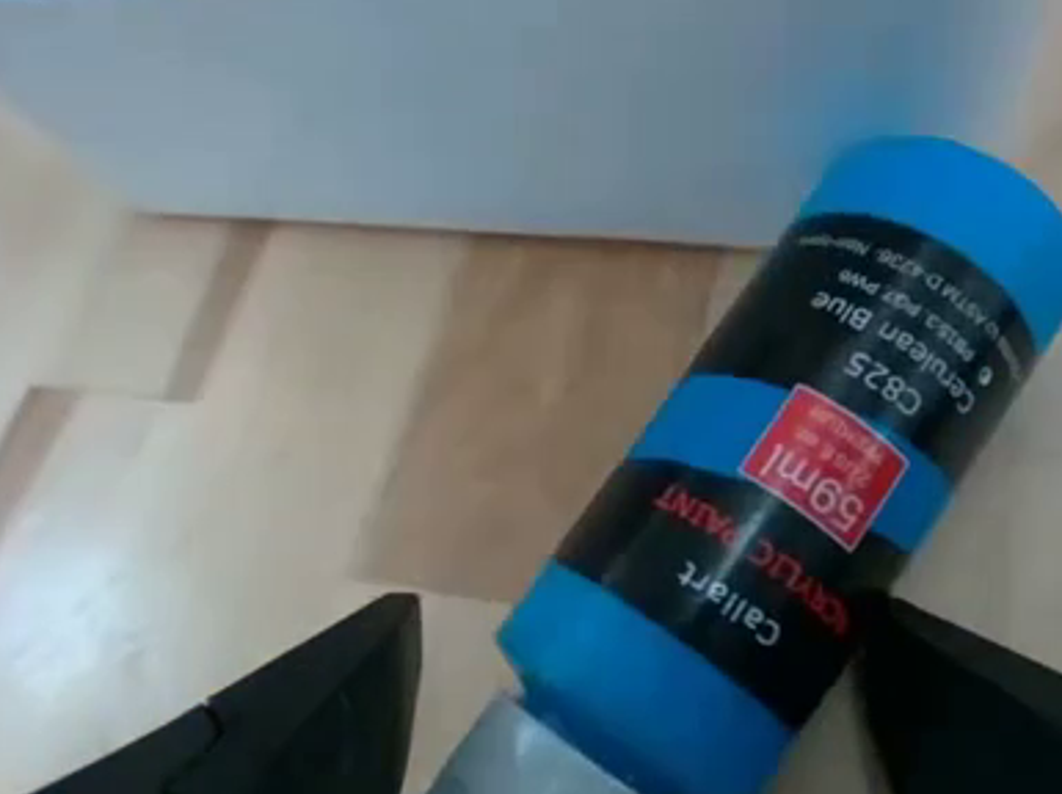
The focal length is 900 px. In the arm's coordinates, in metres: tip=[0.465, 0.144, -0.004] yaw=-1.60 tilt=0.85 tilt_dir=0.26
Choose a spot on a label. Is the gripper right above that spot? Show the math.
Label: pixel (828, 665)
Going straight down, the gripper lands at: (646, 631)
Offset right in the image ≈ 0.021 m
Offset up in the image ≈ -0.008 m
Image right, in the arm's axes = (cos(yaw), sin(yaw)) = (cos(-1.60), sin(-1.60)) = (-0.029, -1.000)
Image up, in the arm's axes = (-sin(yaw), cos(yaw)) = (1.000, -0.029)
Move = offset right × image right + offset up × image up = 0.021 × (-0.029, -1.000) + (-0.008) × (1.000, -0.029) = (-0.009, -0.021) m
New position = tip + move = (0.465, 0.144) + (-0.009, -0.021) = (0.456, 0.123) m
Distance to move = √((-0.009)² + (-0.021)²) = 0.023 m
Lined up (within 0.02 m)? 0.023 ≥ 0.02, so no
